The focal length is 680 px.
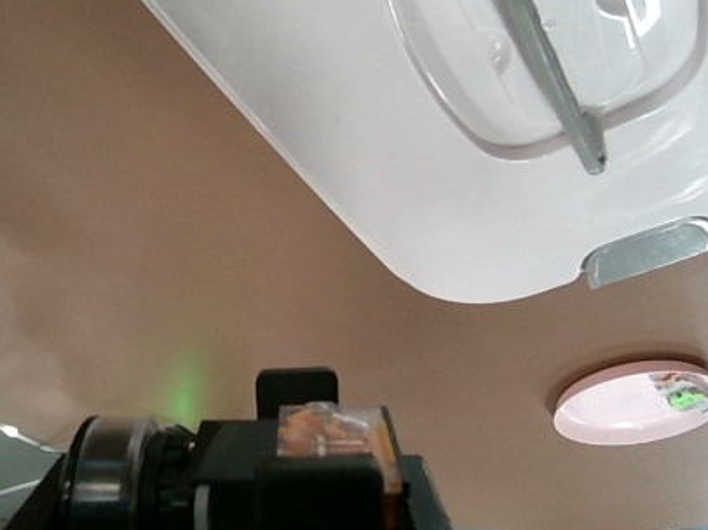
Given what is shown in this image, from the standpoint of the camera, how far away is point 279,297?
2.060 ft

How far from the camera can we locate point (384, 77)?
26.0cm

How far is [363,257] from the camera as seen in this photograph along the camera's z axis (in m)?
0.585

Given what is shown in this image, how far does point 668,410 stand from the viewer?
2.657ft

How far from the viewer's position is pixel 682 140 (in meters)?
0.296

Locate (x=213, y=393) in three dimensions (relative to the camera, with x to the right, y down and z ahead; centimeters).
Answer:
(-16.2, 14.8, 77.0)

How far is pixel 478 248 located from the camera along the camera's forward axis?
0.344 metres

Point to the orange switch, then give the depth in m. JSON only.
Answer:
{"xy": [330, 433], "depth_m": 0.144}

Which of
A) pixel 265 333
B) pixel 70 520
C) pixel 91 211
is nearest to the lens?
pixel 70 520

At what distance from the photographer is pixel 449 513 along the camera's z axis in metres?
1.117

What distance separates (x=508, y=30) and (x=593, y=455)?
2.703 feet

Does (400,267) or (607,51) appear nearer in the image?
(607,51)

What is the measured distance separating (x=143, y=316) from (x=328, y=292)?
0.183 metres

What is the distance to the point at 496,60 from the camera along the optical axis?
263 mm

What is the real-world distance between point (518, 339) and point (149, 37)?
1.541 ft

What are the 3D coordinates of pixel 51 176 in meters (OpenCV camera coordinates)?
(-0.230, -0.067, 0.491)

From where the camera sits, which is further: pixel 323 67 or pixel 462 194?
pixel 462 194
